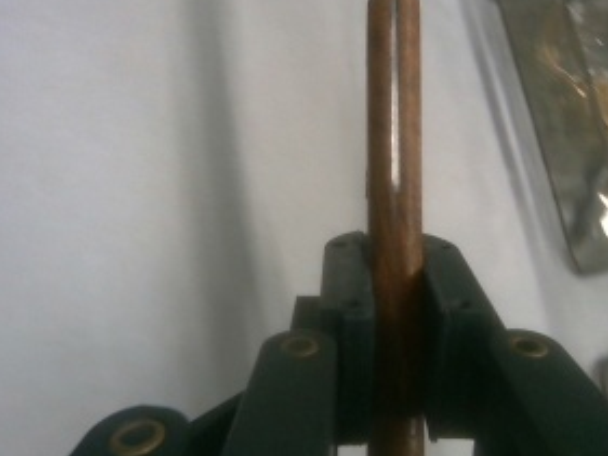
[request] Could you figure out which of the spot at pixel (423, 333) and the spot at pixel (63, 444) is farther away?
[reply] spot at pixel (63, 444)
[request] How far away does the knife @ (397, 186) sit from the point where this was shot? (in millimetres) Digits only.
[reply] 81
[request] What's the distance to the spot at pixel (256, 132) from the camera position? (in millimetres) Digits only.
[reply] 142
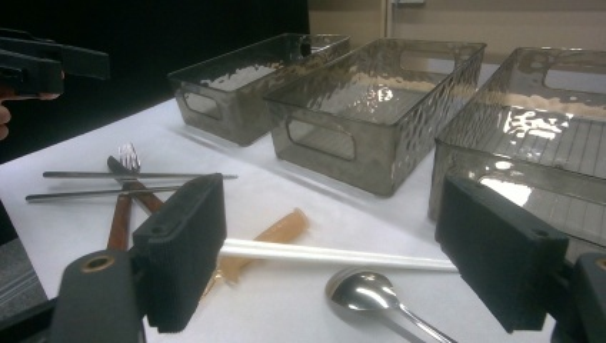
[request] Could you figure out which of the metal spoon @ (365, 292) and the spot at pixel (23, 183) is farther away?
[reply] spot at pixel (23, 183)
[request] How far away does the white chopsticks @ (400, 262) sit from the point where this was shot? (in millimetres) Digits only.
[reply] 231
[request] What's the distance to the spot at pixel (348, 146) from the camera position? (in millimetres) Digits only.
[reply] 359
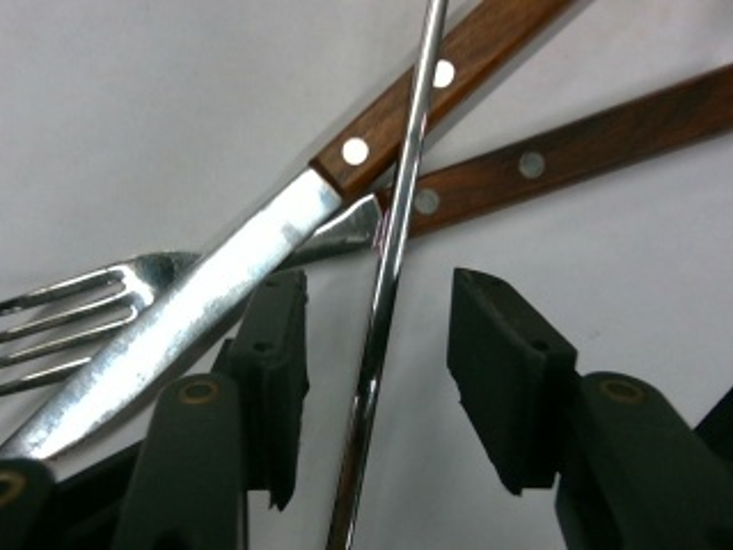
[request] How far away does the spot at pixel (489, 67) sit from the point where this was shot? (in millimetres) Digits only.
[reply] 121
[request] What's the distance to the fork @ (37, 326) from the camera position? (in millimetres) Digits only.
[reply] 112
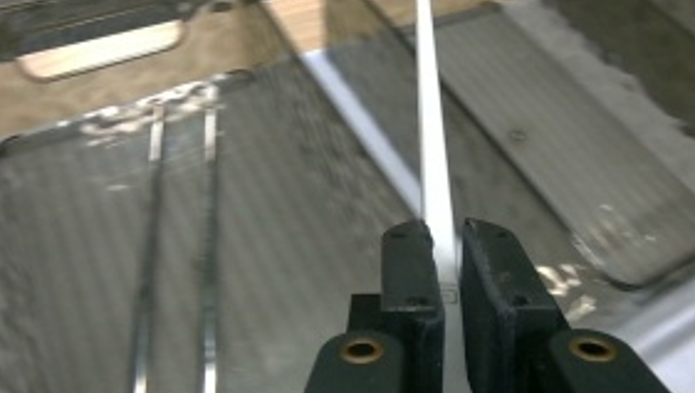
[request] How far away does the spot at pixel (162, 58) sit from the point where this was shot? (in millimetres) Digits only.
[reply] 332
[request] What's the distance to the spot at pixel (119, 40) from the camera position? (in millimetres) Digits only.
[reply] 314
